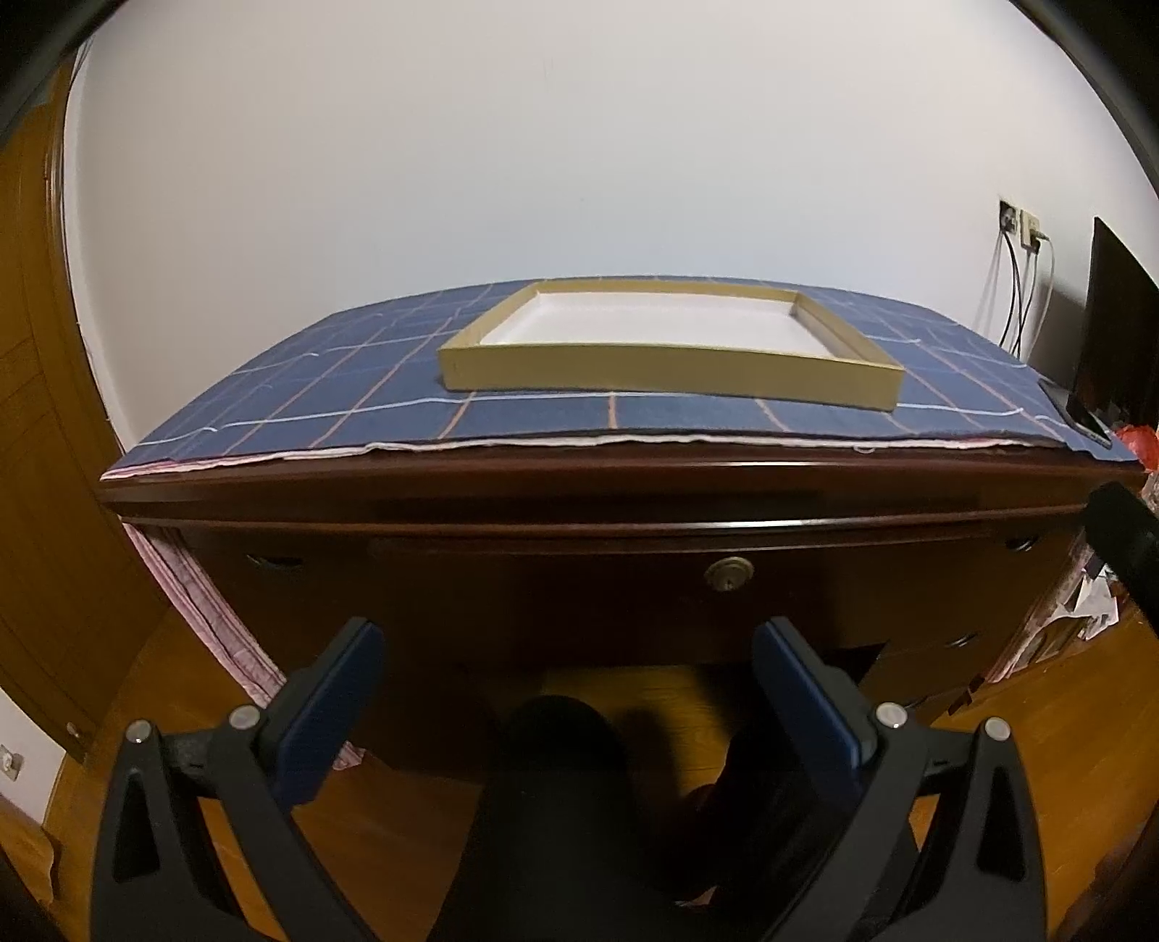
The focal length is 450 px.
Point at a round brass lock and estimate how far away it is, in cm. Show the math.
Pixel: (728, 574)
Edge pixels: (707, 585), (751, 563)
Apparent size = sqrt((751 - 707)^2 + (585 - 563)^2) = 49 px
True size ≈ 2.9 cm
Distance from the camera = focal length * true size / apparent size = 450 * 2.9 / 49 = 26.6 cm
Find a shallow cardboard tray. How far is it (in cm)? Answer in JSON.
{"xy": [667, 373], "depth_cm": 26.3}
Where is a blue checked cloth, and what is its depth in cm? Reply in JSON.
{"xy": [326, 405], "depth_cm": 31.3}
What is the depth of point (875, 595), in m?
0.259
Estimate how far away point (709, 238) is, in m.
0.638
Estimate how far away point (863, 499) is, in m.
0.216
